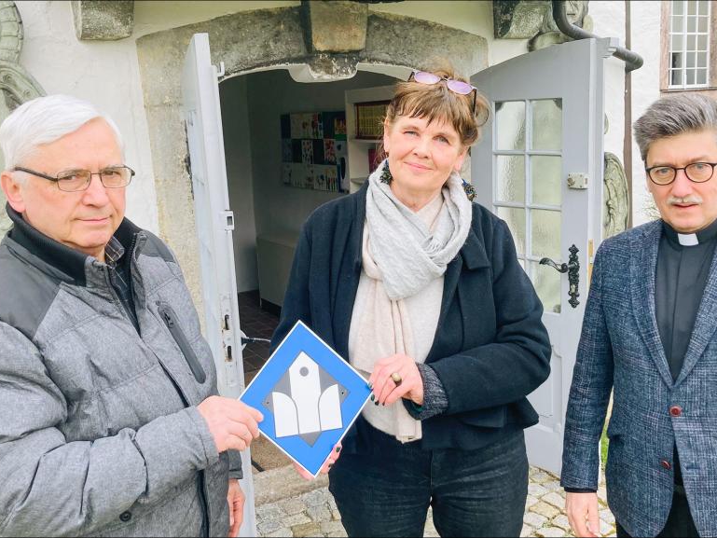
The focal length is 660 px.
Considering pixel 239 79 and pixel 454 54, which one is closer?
pixel 454 54

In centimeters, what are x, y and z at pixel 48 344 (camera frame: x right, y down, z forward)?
(-64, 15, 136)

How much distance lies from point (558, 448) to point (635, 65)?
11.2 ft

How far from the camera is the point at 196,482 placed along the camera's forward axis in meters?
1.65

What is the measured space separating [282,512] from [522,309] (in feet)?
8.28

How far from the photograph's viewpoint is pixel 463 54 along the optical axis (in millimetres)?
4636

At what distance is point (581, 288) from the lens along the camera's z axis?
3.74m

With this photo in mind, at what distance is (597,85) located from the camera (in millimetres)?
3494

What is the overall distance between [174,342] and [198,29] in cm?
260

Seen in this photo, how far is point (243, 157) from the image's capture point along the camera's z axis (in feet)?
29.8

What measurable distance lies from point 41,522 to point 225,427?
402 millimetres

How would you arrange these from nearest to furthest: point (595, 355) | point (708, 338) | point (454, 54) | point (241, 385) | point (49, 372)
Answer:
point (49, 372) → point (708, 338) → point (595, 355) → point (241, 385) → point (454, 54)

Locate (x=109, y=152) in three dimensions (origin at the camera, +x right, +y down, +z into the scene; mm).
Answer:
(-571, -268, 1521)

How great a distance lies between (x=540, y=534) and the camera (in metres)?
3.60

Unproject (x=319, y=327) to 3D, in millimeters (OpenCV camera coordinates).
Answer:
(-117, 176, 1971)

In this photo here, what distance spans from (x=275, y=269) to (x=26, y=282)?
21.8ft

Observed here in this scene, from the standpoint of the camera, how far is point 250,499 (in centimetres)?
282

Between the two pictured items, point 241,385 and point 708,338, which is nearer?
point 708,338

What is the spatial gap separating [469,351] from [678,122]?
0.84 metres

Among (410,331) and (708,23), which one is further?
(708,23)

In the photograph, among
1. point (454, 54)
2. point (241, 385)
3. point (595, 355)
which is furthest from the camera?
point (454, 54)

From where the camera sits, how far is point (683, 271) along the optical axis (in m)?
1.79

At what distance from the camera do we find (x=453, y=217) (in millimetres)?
2003
